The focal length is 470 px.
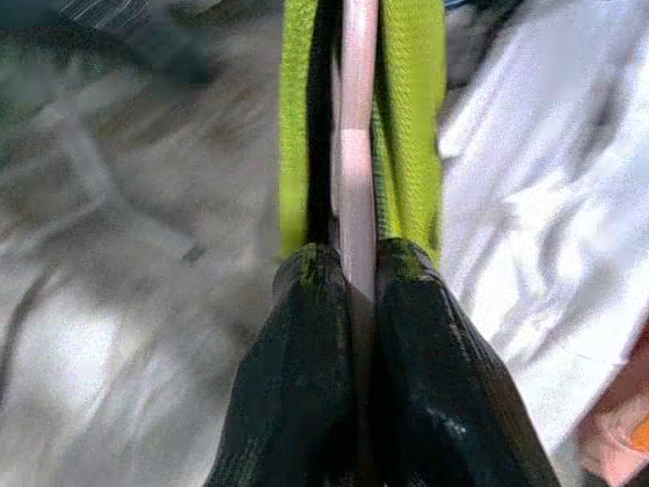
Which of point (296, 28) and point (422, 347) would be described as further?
point (296, 28)

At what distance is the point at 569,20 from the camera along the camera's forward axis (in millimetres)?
565

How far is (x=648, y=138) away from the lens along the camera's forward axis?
1.520 feet

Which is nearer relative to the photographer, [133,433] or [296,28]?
[296,28]

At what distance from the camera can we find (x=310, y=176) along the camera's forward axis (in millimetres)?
114

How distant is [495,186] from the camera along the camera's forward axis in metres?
0.666

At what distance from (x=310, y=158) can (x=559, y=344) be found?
20.30 inches

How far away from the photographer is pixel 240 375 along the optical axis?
65 millimetres

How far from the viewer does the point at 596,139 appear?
1.713ft

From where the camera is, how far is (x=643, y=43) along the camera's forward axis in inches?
18.64

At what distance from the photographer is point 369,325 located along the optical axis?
0.252ft

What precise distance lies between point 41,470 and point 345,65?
3.148ft

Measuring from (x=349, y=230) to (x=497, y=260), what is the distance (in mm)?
594

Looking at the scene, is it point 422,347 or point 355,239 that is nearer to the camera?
point 422,347

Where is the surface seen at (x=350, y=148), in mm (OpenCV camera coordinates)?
(5, -18, 89)

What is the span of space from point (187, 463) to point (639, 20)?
2.980ft

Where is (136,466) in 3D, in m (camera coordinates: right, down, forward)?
(-0.328, 0.387, 0.821)
